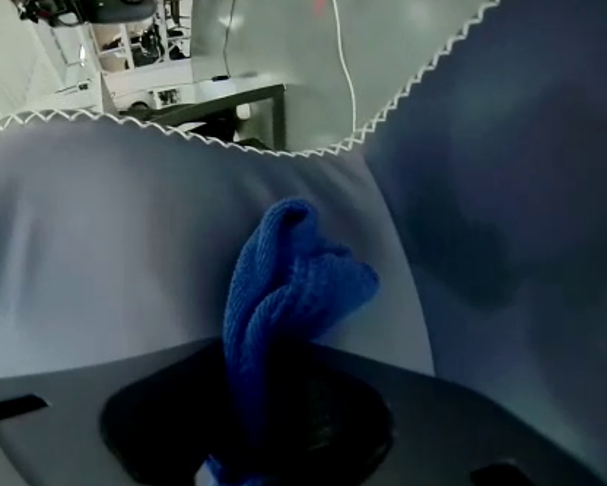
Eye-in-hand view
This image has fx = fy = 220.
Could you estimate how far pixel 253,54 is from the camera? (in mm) 955
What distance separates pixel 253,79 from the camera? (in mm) 1057
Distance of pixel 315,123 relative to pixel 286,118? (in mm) 225
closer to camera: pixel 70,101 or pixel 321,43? pixel 321,43
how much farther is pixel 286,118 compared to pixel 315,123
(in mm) 148
